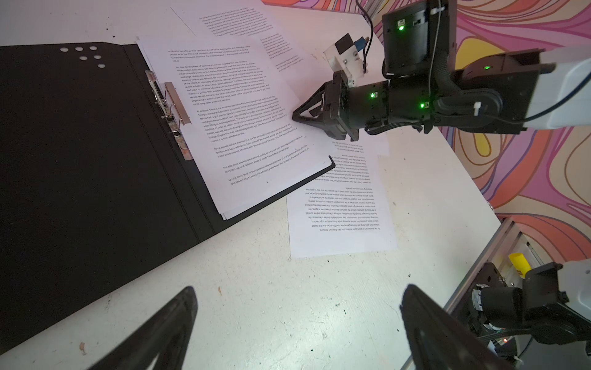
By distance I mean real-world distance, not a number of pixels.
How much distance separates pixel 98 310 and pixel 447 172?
0.677 m

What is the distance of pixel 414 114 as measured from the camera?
271 millimetres

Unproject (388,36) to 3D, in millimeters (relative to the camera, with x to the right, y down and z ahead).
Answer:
(109, -160, 244)

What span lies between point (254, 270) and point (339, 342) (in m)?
0.146

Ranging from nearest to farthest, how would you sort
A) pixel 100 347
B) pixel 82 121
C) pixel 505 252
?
pixel 100 347 < pixel 82 121 < pixel 505 252

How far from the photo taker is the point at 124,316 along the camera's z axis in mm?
208

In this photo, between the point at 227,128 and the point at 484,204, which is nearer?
the point at 227,128

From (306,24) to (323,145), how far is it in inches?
13.41

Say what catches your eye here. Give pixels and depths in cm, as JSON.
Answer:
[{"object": "files", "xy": [240, 112], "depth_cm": 35.1}, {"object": "folder", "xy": [80, 143], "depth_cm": 24.5}]

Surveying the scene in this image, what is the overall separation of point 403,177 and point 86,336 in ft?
1.720

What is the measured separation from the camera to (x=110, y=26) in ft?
1.050

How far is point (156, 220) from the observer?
246 millimetres

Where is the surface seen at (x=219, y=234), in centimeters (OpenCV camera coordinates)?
(-10.1, 6.4, 27.0)

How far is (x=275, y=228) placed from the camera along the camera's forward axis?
0.301 metres

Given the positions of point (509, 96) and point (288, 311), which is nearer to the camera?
point (509, 96)

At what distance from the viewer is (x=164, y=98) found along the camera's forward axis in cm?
30.9

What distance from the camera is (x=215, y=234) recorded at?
266mm

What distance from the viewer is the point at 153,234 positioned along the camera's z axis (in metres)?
0.240
